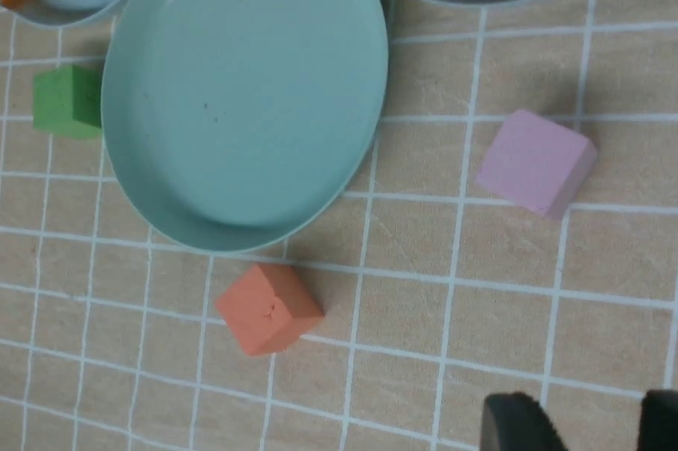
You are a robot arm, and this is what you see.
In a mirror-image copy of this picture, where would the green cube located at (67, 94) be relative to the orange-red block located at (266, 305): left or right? right
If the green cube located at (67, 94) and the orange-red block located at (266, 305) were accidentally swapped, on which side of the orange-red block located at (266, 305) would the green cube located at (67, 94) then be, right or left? right
